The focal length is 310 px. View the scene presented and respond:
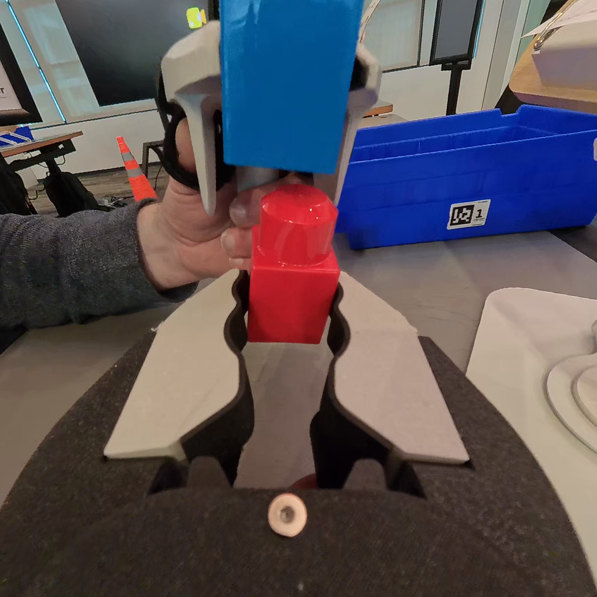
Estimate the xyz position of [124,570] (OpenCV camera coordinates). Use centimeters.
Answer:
(-2.4, 3.8, 4.2)

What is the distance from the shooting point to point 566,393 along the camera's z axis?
19.1 cm

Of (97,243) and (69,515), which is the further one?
(97,243)

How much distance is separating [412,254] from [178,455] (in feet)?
1.127

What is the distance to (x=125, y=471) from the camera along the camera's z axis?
5.6 cm

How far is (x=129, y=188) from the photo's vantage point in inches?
156.44

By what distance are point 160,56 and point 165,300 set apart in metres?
3.893

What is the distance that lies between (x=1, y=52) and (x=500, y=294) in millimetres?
878

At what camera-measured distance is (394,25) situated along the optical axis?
4.045 metres

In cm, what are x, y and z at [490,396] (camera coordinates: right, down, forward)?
(11.8, 6.1, 19.9)

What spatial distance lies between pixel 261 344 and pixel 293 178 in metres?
0.142

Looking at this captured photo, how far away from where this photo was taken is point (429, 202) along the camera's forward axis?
34.2 cm

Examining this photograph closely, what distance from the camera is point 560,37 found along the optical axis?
0.482 feet

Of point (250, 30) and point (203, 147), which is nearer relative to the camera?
point (250, 30)

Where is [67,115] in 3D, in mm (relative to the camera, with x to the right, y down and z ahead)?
(-3492, -2747, 4528)

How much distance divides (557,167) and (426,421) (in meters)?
0.369

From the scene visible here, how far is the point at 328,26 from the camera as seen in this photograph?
2.78 inches

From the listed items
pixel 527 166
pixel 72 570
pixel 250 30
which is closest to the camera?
pixel 72 570

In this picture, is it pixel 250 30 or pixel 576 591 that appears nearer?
pixel 576 591

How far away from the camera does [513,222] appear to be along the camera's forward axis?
1.179ft

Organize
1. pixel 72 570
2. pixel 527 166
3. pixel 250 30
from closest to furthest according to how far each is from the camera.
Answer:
pixel 72 570 → pixel 250 30 → pixel 527 166

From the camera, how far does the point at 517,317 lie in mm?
254

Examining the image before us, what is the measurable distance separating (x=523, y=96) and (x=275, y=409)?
0.819ft
